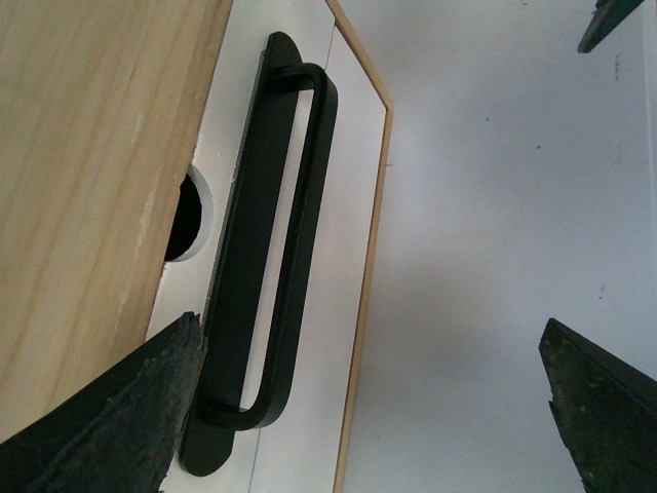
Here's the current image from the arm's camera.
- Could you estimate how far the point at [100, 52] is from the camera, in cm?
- 19.2 centimeters.
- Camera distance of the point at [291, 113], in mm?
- 205 millimeters.
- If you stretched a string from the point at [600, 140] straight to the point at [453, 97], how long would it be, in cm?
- 11.4 centimeters.
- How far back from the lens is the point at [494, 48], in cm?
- 33.0 centimeters.
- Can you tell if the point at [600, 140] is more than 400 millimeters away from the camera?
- No.
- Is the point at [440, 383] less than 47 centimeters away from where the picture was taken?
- Yes.
